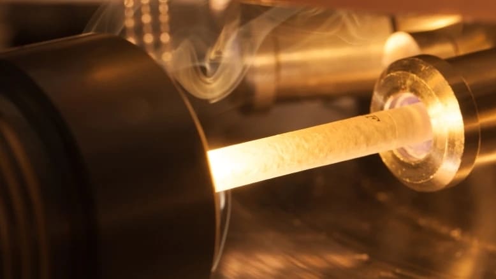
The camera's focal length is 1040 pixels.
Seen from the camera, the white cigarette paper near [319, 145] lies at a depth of 19.2 centimetres.
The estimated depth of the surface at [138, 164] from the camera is 16.5 centimetres.
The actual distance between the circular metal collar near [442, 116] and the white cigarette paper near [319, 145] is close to 3.4 centimetres.
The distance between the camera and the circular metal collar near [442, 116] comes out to 21.3 centimetres.
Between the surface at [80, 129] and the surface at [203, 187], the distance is 2.2 centimetres.
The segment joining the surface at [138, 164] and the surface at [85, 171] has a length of 0.9 centimetres.
